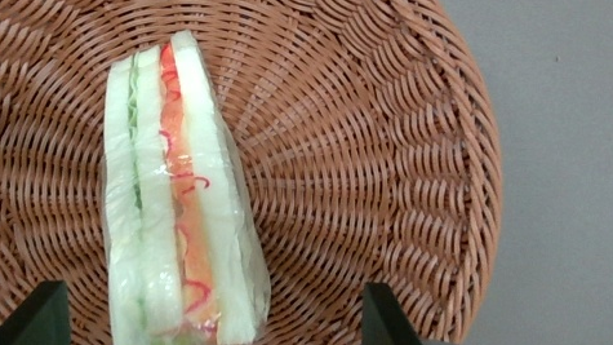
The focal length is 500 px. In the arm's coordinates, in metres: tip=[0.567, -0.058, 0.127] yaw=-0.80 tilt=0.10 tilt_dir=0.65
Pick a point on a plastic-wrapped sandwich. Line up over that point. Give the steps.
Plastic-wrapped sandwich: pixel (180, 228)
Spot straight below the gripper: (221, 276)
Gap right in the picture: about -0.016 m
Gap up in the picture: about 0.015 m
Picture right, in the arm's axes = (cos(yaw), sin(yaw)) = (cos(-0.80), sin(-0.80)) = (0.697, -0.717)
Picture up, in the arm's axes = (-sin(yaw), cos(yaw)) = (0.717, 0.697)
Move = gap right * picture right + gap up * picture up = -0.016 * (0.697, -0.717) + 0.015 * (0.717, 0.697) = (0.000, 0.022) m
Goal = tip + move = (0.567, -0.058) + (0.000, 0.022) = (0.567, -0.036) m
Distance to move = sqrt(0.000^2 + 0.022^2) = 0.022 m
Lined up already (within 0.02 m)? 0.022 >= 0.02, so no
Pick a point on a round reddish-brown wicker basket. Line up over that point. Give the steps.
Round reddish-brown wicker basket: pixel (356, 73)
Spot straight below the gripper: (221, 276)
Gap right in the picture: about 0.069 m
Gap up in the picture: about 0.075 m
Picture right, in the arm's axes = (cos(yaw), sin(yaw)) = (cos(-0.80), sin(-0.80)) = (0.697, -0.717)
Picture up, in the arm's axes = (-sin(yaw), cos(yaw)) = (0.717, 0.697)
Move = gap right * picture right + gap up * picture up = 0.069 * (0.697, -0.717) + 0.075 * (0.717, 0.697) = (0.102, 0.003) m
Goal = tip + move = (0.567, -0.058) + (0.102, 0.003) = (0.669, -0.055) m
Distance to move = sqrt(0.102^2 + 0.003^2) = 0.102 m
Lined up already (within 0.02 m)? 0.102 >= 0.02, so no
